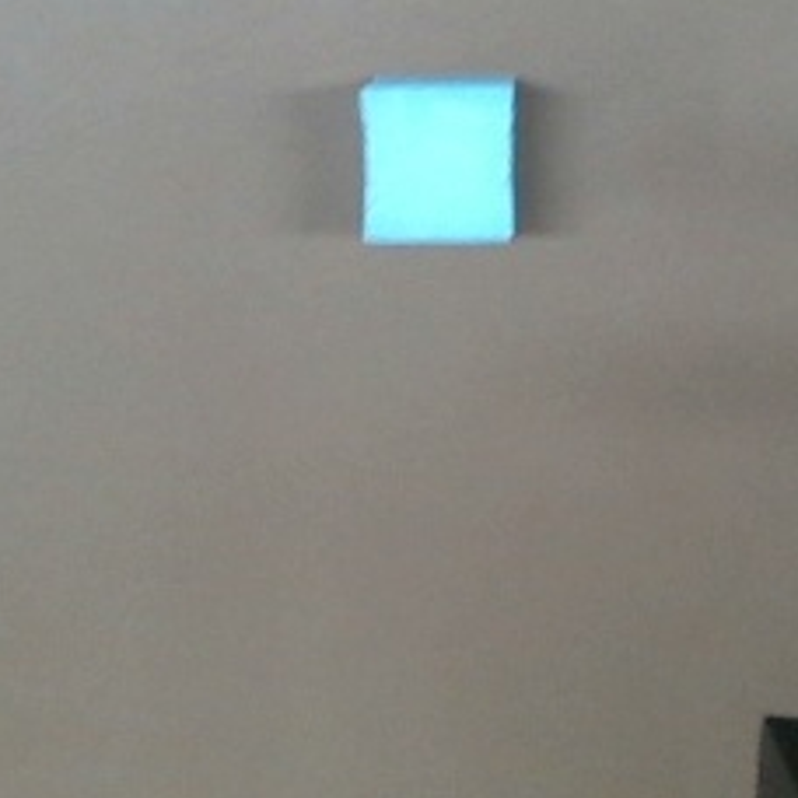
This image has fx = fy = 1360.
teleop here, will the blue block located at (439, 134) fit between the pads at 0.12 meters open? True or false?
True.
